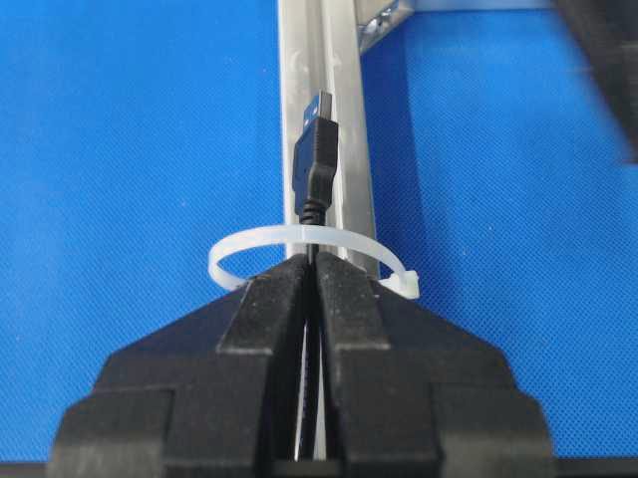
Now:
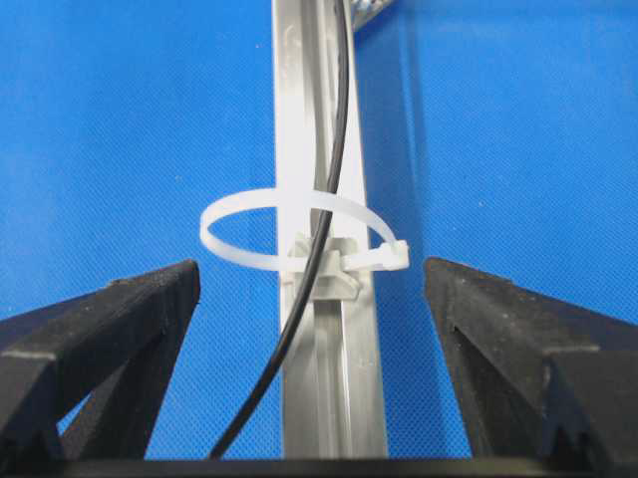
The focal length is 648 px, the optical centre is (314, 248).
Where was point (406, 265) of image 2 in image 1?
[416, 295]
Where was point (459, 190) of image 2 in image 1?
[468, 215]
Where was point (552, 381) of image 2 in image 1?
on the gripper
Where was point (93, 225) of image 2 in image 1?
[100, 253]
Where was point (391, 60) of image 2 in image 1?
[398, 83]
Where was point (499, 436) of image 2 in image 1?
on the gripper
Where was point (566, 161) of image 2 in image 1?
[576, 184]
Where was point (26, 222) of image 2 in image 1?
[34, 250]
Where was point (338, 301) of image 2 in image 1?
hidden
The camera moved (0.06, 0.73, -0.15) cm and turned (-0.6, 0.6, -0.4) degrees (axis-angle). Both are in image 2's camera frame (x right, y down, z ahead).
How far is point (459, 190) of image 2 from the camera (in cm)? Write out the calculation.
Match in image 1: (468, 215)
Lens distortion: small
Without the rotation = (468, 215) rotated by (0.6, -0.6, 0.4) degrees = (461, 209)
Shift in y = 209 − 190 = 19 px
Pixels from centre = 209 − 248 = -39 px
Depth = (focal length × move down − pixels from centre × move ahead) / shift = (648 × 0.73 − (-39) × (-0.15)) / 19 = (473.04 − 5.85) / 19 = 467.19 / 19 = 24.6 cm
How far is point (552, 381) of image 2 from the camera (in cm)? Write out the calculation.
Match in image 1: it moves with the camera, so can't triangulate
Depth ≈ 8.8 cm
